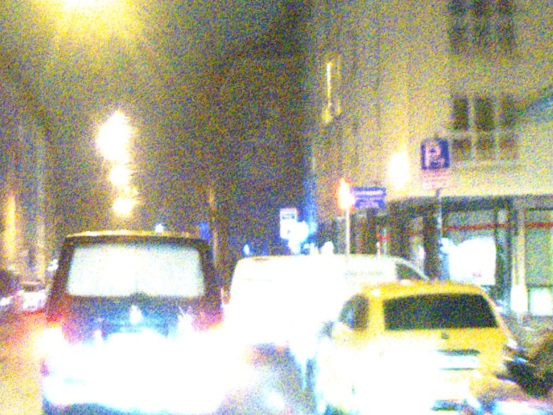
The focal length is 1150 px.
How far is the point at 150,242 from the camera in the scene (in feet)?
36.1

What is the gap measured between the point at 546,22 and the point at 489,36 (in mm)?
1460

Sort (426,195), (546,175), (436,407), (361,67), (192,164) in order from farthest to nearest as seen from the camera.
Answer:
1. (192,164)
2. (361,67)
3. (546,175)
4. (426,195)
5. (436,407)

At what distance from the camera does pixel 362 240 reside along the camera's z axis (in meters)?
19.3

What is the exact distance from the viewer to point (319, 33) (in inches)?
1797

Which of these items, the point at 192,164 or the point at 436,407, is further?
the point at 192,164

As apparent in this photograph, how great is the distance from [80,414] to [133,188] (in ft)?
6.90

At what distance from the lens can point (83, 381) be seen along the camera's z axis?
1066cm

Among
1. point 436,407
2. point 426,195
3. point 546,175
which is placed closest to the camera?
point 436,407

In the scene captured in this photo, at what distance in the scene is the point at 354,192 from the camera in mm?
19266

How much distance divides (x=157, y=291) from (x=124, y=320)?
40cm

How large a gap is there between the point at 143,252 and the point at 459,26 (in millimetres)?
21656

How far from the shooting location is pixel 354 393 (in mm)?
10425

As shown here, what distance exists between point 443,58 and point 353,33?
8.21 meters

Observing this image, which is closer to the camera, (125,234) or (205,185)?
(125,234)

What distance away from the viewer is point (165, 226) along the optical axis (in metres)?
11.0

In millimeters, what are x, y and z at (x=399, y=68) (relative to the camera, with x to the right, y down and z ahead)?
(3276, -3581, 31936)

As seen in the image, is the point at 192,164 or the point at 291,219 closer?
the point at 291,219

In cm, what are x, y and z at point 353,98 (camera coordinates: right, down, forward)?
(249, -341, 3894)

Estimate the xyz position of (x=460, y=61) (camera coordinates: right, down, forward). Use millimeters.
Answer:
(4784, -3623, 31199)

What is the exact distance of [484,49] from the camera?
31430mm

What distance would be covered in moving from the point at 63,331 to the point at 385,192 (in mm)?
9402

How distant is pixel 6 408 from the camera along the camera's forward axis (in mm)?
13101
